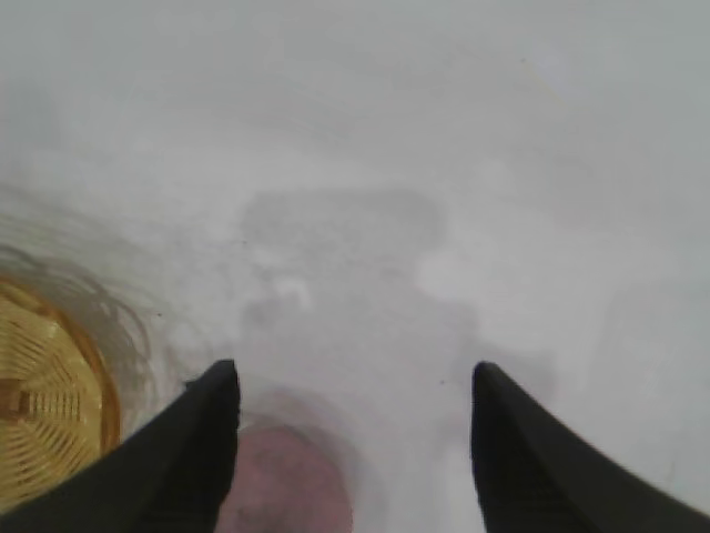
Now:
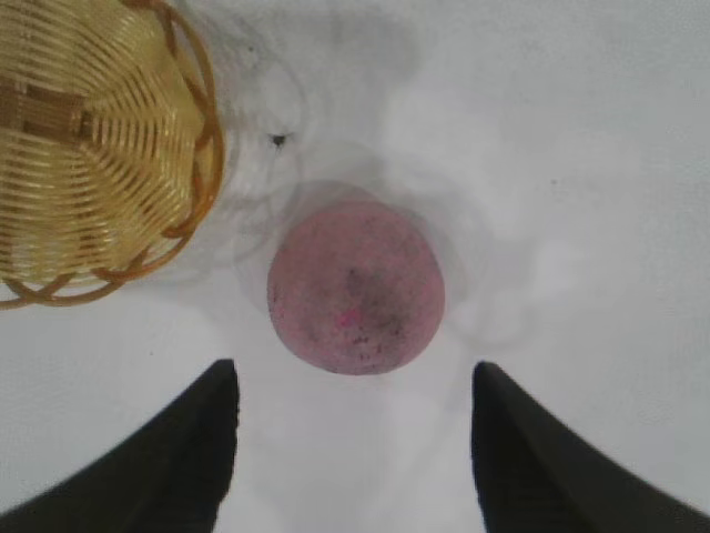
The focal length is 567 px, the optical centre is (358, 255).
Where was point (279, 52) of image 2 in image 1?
[186, 310]
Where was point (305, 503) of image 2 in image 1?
out of view
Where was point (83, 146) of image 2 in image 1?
[22, 420]
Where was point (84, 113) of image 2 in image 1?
[22, 393]
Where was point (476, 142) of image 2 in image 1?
[368, 354]
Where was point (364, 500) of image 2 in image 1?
out of view
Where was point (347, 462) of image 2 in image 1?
out of view
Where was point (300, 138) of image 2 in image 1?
hidden
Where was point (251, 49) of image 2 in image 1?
[162, 311]
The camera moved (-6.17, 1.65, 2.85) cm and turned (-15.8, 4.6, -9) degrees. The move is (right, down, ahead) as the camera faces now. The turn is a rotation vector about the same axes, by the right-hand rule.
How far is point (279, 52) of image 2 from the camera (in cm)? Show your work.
Same point in image 1: (186, 310)
Lens distortion: small
With the camera's turn undone = (186, 310) rotated by (15.8, -4.6, 9) degrees = (137, 119)
Parallax in x = 137 − 279 = -142 px
Pixels from centre = 137 − 358 = -221 px
Depth = (focal length × move right − pixels from centre × move ahead) / parallax = (567 × (-6.17) − (-221) × 2.85) / (-142) = (-3498.39 − (-629.85)) / (-142) = -2868.54 / (-142) = 20.2 cm
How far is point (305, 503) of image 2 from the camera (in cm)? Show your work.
Same point in image 1: out of view, so can't triangulate
Depth by eye ≈ 25.4 cm
